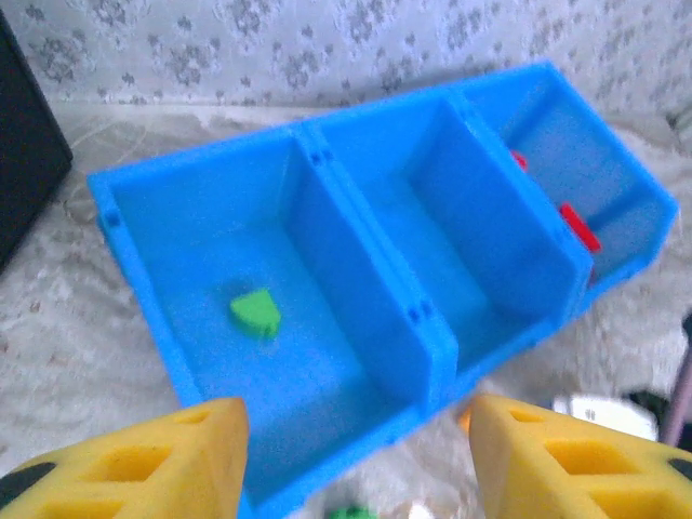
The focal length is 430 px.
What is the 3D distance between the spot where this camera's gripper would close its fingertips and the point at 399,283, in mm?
198

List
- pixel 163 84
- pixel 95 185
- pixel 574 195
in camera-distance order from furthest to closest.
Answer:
pixel 574 195 > pixel 163 84 > pixel 95 185

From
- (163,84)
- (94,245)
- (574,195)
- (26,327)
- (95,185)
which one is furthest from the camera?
(574,195)

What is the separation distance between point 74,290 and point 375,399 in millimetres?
260

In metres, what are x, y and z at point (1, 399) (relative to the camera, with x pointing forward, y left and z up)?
(0.293, 0.244, -0.097)

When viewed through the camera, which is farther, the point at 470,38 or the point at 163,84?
the point at 470,38

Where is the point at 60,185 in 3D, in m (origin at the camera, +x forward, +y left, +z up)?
(0.371, 0.257, 0.066)

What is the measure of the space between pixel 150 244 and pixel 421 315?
225 mm

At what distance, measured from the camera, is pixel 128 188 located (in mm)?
275

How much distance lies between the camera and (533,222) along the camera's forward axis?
13.89 inches

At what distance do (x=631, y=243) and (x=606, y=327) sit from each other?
3.66 inches

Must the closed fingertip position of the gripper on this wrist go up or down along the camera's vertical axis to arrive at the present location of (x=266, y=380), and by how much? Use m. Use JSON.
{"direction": "down", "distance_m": 0.062}

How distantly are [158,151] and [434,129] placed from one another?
0.27 m

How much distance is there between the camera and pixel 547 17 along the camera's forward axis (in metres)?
0.48

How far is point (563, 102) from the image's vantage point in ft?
1.47

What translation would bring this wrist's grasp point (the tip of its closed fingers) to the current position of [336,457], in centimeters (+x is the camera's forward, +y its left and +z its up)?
(18.6, 1.1, -9.5)

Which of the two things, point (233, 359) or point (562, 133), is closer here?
point (233, 359)

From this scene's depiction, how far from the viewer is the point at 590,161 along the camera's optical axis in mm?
446

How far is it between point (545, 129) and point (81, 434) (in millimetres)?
523

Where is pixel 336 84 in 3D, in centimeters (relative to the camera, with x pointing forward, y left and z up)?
(49.6, 1.7, 20.5)

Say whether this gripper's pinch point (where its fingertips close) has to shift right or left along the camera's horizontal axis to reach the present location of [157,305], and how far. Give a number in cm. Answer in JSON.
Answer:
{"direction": "left", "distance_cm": 11.2}

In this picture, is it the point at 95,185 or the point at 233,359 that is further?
the point at 233,359

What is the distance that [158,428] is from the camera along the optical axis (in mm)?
75

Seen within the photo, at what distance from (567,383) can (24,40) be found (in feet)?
1.93

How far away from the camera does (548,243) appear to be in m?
0.35

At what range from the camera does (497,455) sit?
2.99 inches

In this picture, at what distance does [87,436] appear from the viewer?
29.6 cm
